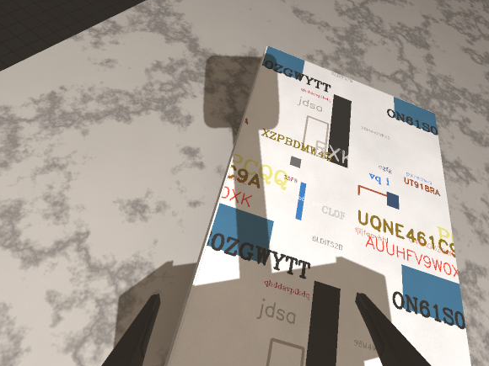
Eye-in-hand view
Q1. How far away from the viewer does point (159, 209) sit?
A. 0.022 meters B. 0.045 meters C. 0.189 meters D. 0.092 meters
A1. C.

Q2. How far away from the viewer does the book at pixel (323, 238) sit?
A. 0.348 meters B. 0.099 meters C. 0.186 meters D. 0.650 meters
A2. C.

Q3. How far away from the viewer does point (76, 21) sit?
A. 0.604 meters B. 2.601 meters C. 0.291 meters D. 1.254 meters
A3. D.

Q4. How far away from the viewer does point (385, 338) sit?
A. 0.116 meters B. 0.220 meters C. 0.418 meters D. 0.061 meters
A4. A.

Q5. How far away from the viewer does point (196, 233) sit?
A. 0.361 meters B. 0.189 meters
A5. B.

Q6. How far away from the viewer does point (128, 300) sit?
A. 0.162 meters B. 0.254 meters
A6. A.

